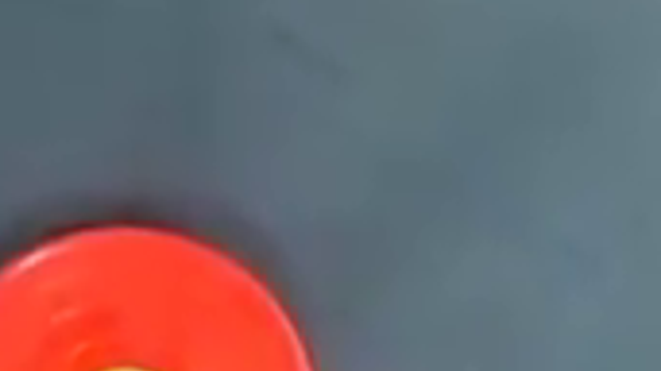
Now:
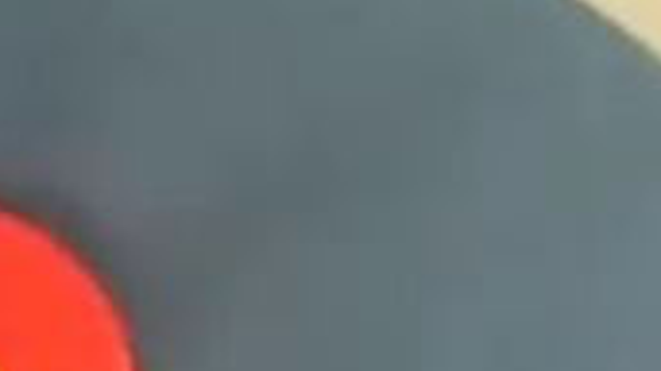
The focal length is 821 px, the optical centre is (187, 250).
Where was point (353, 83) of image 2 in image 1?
[492, 69]
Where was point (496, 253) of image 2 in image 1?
[624, 235]
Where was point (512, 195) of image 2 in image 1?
[636, 177]
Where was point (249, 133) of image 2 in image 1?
[399, 127]
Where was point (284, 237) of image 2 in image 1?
[438, 233]
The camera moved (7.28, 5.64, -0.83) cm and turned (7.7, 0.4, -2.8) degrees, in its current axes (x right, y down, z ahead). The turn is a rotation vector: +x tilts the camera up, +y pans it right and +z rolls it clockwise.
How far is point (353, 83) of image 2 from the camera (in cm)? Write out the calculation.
In image 1: (492, 69)
Lens distortion: too large to triangulate
Depth ~ 42.1 cm
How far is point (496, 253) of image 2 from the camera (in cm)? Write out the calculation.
In image 1: (624, 235)
Lens distortion: too large to triangulate
Depth ~ 41.0 cm
